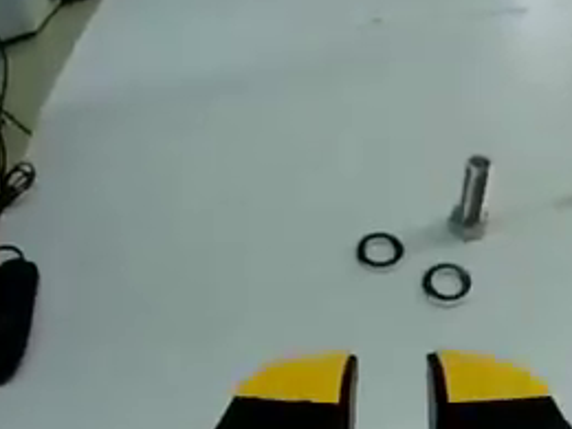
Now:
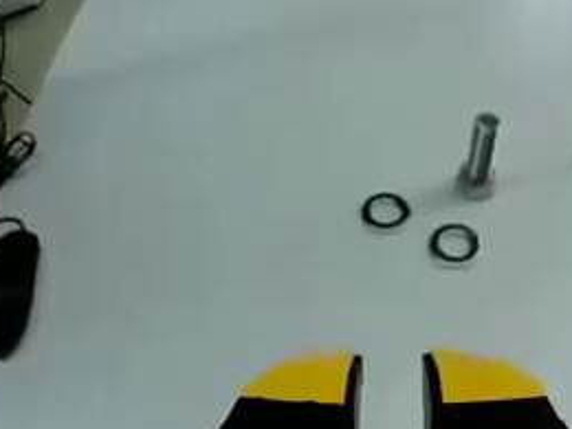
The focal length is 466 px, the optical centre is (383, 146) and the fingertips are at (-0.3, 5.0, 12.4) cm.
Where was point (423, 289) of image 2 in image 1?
[417, 326]
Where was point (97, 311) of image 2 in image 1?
[95, 341]
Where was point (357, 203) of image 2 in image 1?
[351, 242]
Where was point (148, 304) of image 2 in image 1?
[145, 335]
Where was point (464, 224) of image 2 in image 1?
[457, 263]
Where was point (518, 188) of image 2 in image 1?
[509, 228]
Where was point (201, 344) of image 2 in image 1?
[196, 374]
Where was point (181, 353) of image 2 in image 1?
[177, 383]
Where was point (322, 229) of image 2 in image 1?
[316, 267]
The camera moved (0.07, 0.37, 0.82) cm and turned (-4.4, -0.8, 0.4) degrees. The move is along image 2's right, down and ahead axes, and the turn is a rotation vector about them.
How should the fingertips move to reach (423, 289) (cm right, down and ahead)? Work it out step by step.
Match in image 1: (417, 326)
Lens distortion: small
With the camera's turn undone = (417, 326) rotated by (4.4, 0.8, -0.4) degrees = (424, 286)
Disparity in y = 286 - 289 = -3 px, too small to triangulate
Estimated depth ≈ 29.7 cm
Right of the camera ≈ 2.7 cm
Down from the camera ≈ 9.4 cm
Offset = (right, down, depth) - fingertips = (2.7, 9.4, 29.7) - (-0.3, 5.0, 12.4) = (3.0, 4.4, 17.3) cm
Would closing now pinch that exact spot? no
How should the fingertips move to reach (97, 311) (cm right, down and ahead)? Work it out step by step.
Match in image 1: (95, 341)
Lens distortion: too large to triangulate
Estimated depth ≈ 27.6 cm
Right of the camera ≈ -20.6 cm
Down from the camera ≈ 11.9 cm
Offset = (right, down, depth) - fingertips = (-20.6, 11.9, 27.6) - (-0.3, 5.0, 12.4) = (-20.3, 6.9, 15.2) cm
Would closing now pinch that exact spot? no
